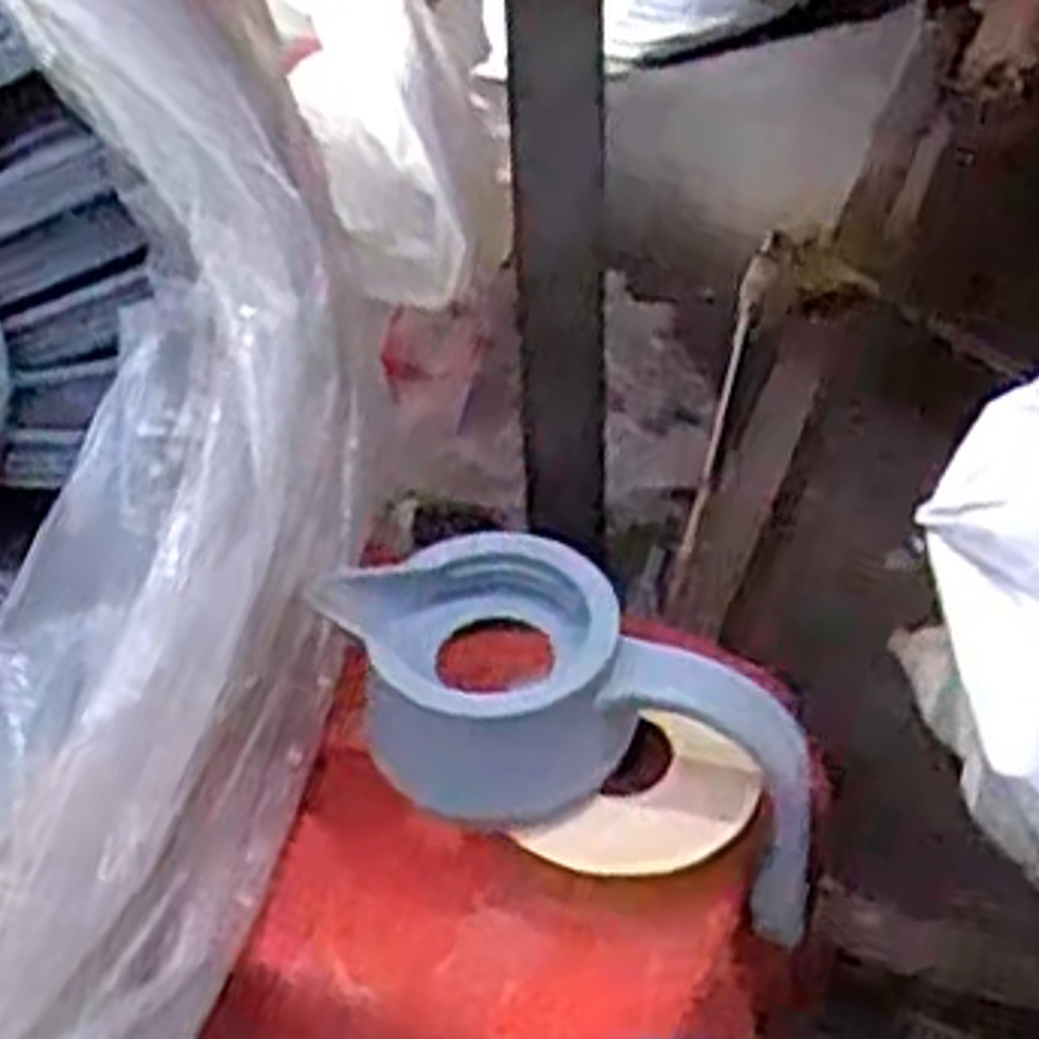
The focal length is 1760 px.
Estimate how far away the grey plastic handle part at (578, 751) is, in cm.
61.9
